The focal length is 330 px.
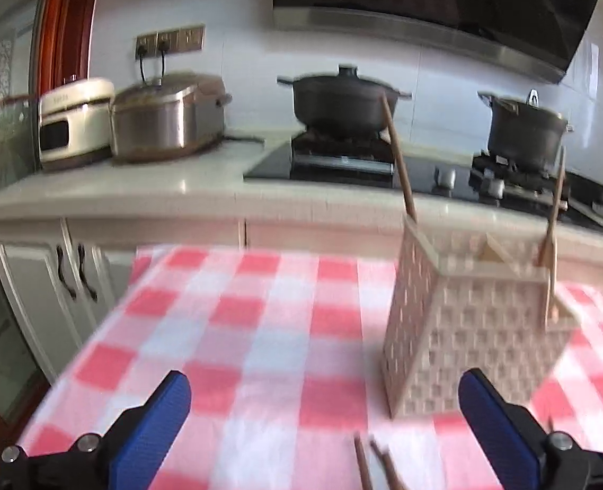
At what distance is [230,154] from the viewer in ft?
2.50

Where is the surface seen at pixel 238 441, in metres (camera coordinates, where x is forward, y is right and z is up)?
(0.212, -0.050, -0.146)

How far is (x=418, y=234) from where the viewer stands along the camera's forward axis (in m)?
0.21

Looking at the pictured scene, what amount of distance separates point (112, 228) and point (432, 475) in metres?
0.59

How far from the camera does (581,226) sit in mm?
494

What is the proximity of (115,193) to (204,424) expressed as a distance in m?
0.42

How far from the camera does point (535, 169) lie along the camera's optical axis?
1.989ft

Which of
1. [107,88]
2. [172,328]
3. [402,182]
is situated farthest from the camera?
[107,88]

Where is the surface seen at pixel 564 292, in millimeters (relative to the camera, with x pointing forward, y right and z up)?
(432, 457, -69)

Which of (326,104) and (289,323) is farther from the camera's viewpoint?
(326,104)

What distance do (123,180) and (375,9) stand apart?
751mm

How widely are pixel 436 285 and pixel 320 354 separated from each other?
169 millimetres

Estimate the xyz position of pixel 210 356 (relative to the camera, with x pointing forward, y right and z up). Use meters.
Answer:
(0.296, -0.090, -0.105)

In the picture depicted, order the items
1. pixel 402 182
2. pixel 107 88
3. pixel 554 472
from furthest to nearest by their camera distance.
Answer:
pixel 107 88 > pixel 402 182 > pixel 554 472

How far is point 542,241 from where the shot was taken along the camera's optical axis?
0.23 metres

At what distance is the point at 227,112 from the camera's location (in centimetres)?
97.9

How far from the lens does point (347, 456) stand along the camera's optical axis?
201 mm

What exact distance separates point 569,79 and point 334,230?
1122 mm

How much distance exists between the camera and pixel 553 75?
0.70 m

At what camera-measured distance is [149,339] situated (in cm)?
31.0

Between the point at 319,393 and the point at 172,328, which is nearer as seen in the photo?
the point at 319,393

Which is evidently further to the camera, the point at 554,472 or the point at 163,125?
the point at 163,125

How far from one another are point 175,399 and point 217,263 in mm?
382
